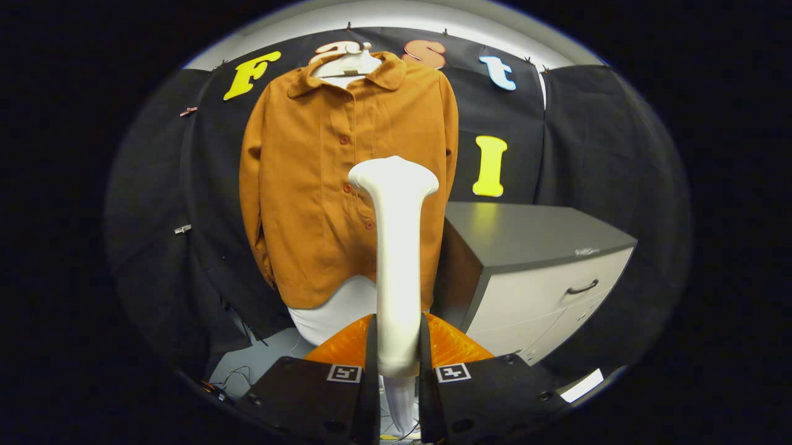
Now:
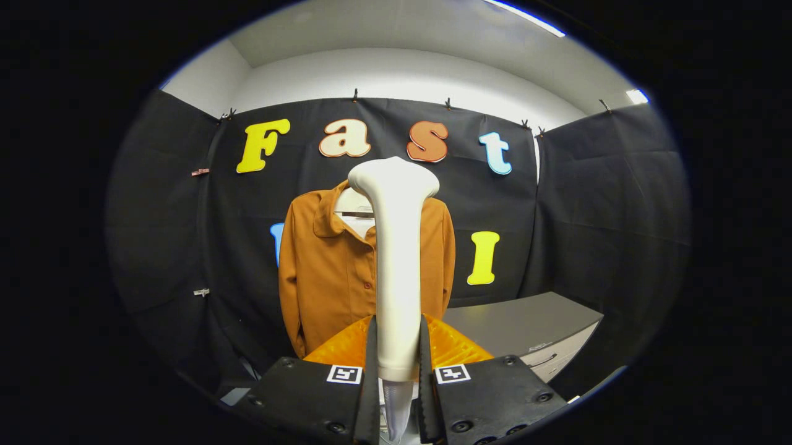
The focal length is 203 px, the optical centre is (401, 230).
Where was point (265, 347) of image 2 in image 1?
[251, 291]
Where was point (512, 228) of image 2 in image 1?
[520, 140]
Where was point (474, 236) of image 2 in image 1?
[478, 139]
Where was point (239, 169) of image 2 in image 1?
[226, 97]
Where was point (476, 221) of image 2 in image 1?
[480, 125]
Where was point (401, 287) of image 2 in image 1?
moved
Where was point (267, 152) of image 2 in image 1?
[255, 77]
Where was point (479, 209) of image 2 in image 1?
[483, 115]
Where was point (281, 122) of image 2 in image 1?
[272, 54]
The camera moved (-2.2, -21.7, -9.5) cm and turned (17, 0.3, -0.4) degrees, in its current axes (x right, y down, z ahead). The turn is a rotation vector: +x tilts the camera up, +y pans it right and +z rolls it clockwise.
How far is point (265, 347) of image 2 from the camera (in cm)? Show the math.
In image 1: (251, 291)
Lens distortion: too large to triangulate
Depth by eye ≈ 74.9 cm
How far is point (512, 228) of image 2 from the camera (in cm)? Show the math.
In image 1: (520, 140)
Lens distortion: too large to triangulate
Depth by eye ≈ 95.0 cm
